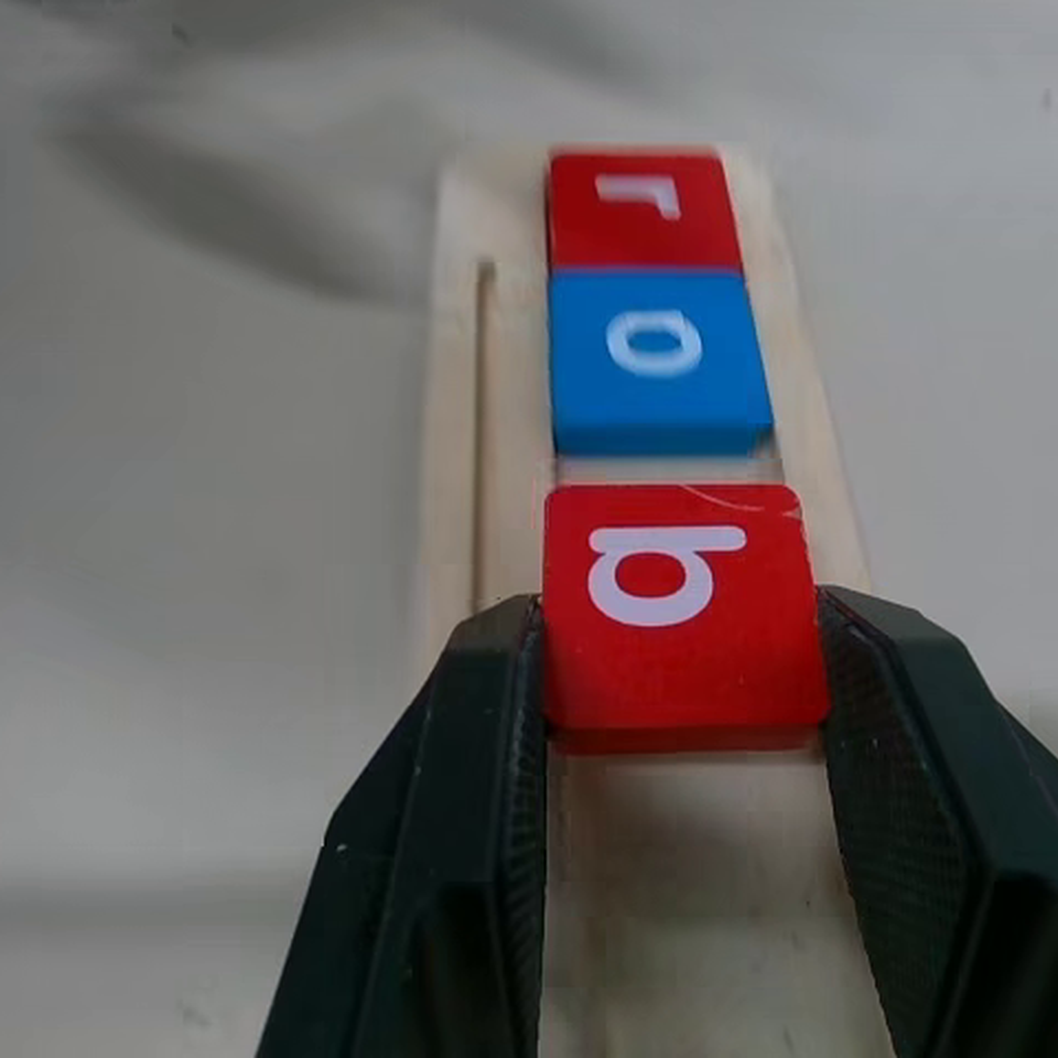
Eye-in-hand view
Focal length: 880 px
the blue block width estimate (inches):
1.2
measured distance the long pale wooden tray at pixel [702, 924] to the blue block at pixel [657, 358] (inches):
3.0
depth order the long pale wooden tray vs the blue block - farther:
blue block
